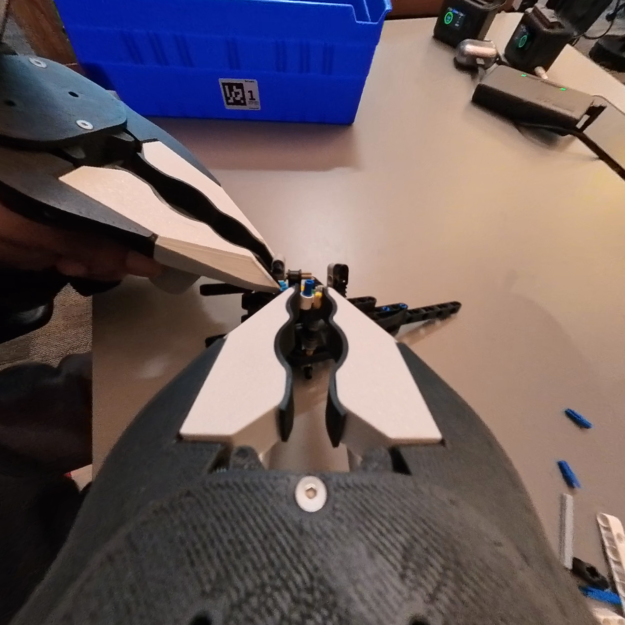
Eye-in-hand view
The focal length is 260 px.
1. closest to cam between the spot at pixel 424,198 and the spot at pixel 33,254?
the spot at pixel 33,254
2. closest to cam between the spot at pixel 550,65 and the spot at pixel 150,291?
the spot at pixel 150,291
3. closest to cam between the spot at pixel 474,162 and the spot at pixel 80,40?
the spot at pixel 80,40
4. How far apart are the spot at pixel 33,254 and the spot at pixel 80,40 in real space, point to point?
241 mm
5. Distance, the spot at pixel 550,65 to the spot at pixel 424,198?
405 mm
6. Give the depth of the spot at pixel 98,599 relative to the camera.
38 mm
